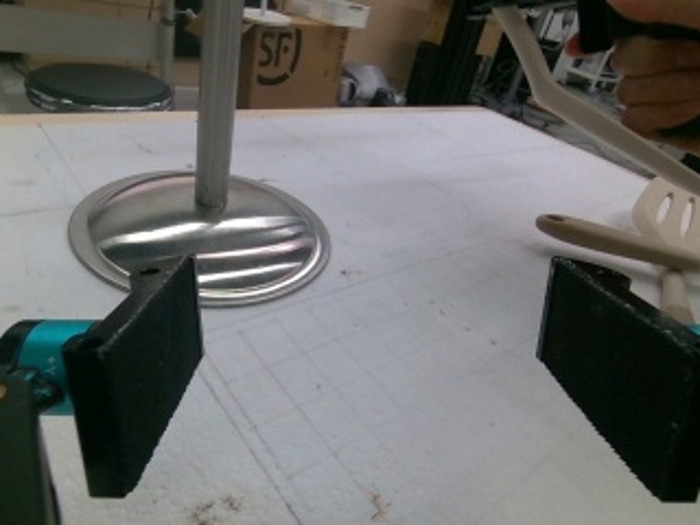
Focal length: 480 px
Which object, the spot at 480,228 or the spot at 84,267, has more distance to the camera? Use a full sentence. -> Of the spot at 480,228 and the spot at 84,267, the one farther from the camera is the spot at 480,228.
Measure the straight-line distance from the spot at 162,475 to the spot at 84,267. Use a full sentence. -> Going straight from the spot at 162,475 to the spot at 84,267 covers 12.3cm.
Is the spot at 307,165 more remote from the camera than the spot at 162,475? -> yes
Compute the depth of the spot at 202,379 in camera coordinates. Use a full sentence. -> From the lens, the spot at 202,379 is about 19.1cm away.
